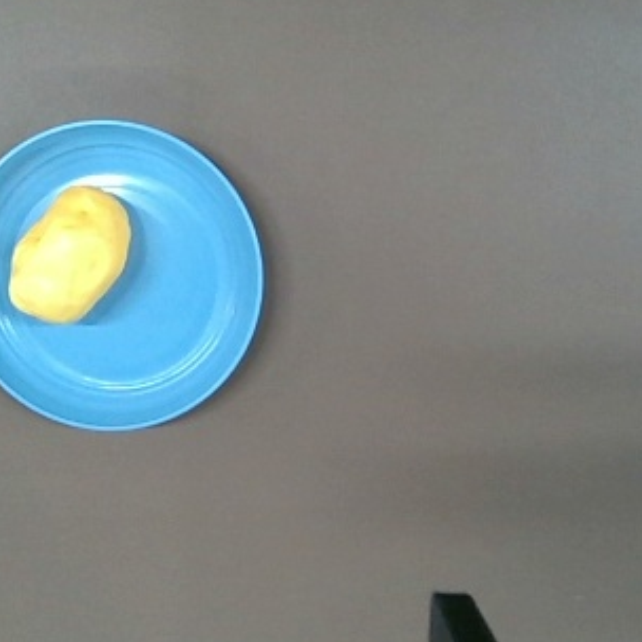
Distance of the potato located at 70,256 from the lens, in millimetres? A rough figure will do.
488

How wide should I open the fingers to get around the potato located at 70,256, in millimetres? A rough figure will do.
60

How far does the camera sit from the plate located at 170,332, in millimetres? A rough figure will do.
539

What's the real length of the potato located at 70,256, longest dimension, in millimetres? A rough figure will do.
88

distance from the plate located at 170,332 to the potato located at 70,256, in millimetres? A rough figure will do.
88

